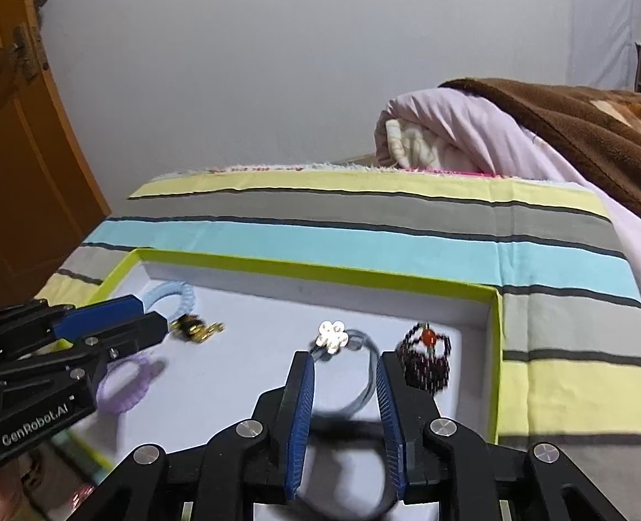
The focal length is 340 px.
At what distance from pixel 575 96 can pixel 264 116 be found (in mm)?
1006

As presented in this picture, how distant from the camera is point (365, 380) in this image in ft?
0.58

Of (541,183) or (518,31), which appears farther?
(518,31)

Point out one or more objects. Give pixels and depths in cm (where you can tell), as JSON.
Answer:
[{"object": "dark red bead bracelet", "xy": [425, 357]}, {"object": "flower charm", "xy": [334, 335], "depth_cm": 18.6}, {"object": "purple coil band", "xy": [125, 388]}, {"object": "black band", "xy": [339, 477]}]

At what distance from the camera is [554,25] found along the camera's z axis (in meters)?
1.00

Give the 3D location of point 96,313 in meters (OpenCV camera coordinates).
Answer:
(-0.130, 0.029, 0.166)

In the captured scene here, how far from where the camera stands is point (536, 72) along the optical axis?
3.788 ft

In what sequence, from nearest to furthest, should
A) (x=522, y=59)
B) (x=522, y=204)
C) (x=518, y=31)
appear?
(x=522, y=204), (x=518, y=31), (x=522, y=59)

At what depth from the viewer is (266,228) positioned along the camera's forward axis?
30.4 centimetres

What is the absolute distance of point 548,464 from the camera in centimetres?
5.3

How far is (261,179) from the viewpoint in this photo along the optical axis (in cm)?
37.8

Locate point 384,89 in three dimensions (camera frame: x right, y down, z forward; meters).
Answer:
(0.231, -0.650, 1.165)

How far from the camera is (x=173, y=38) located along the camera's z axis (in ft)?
3.01

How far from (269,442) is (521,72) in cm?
165.7

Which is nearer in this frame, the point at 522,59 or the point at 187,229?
the point at 187,229

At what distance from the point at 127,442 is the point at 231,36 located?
1194 millimetres

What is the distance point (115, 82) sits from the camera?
0.96 metres

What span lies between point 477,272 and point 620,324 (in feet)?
0.36
